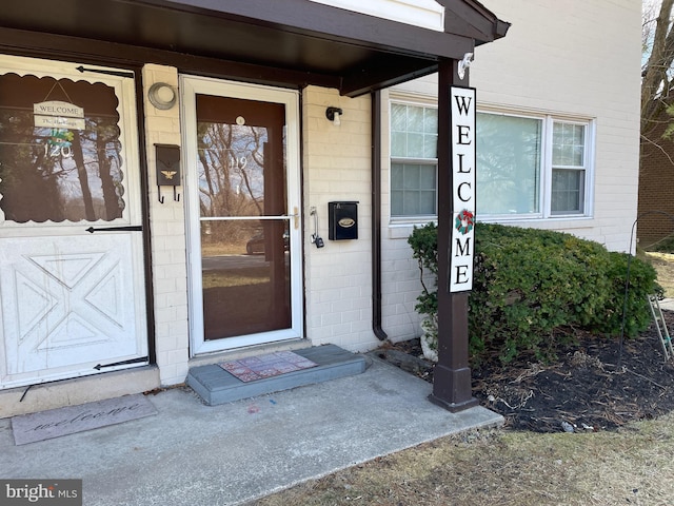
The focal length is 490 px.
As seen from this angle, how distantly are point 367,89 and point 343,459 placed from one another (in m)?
2.89

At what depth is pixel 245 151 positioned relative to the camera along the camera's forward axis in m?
4.13

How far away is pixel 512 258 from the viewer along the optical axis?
384 centimetres

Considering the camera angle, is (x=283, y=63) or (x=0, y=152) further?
(x=283, y=63)

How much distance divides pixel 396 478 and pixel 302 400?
3.59ft

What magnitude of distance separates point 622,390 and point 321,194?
9.57 ft

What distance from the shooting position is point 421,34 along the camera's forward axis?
3.07 metres

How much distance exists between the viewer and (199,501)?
7.73 ft

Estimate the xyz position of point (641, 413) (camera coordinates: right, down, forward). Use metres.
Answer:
(2.19, 1.15, 3.49)

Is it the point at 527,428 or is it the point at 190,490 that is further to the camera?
the point at 527,428

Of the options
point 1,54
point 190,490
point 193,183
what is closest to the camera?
point 190,490

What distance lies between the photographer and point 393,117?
490 cm

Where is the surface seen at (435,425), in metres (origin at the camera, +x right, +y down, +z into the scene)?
(0.64, 1.13, 3.18)

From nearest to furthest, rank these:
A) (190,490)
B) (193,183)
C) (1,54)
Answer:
(190,490), (1,54), (193,183)

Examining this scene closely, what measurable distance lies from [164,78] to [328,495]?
3048 millimetres

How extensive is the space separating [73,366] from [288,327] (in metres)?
1.73

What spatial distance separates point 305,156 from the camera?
168 inches

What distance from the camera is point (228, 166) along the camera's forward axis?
406cm

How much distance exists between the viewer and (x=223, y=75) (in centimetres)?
385

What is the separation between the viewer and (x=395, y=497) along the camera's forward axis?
2480 millimetres

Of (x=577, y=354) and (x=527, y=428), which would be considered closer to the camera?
(x=527, y=428)

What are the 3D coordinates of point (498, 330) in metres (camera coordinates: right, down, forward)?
(1.32, 0.63, 3.97)

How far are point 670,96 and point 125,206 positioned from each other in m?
14.6
